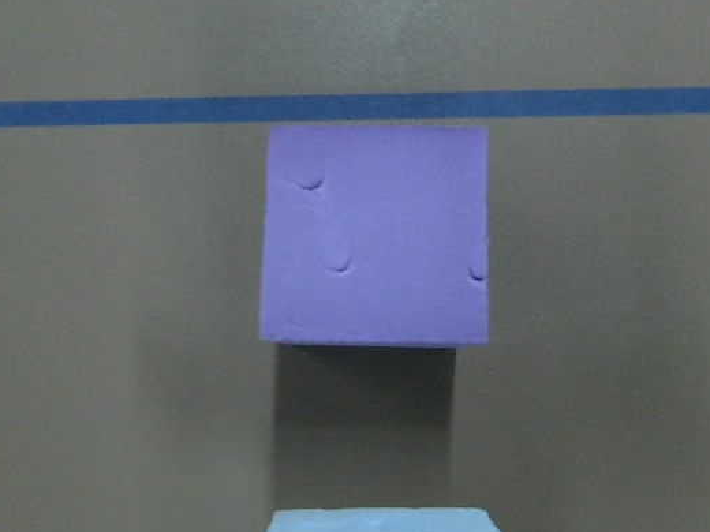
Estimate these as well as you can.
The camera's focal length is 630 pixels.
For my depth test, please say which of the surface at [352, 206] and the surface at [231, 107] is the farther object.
the surface at [231, 107]

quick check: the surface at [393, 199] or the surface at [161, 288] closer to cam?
the surface at [393, 199]

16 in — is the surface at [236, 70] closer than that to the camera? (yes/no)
yes

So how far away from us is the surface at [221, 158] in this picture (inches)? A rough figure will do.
9 in

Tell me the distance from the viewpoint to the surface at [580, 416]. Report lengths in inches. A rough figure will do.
8 in

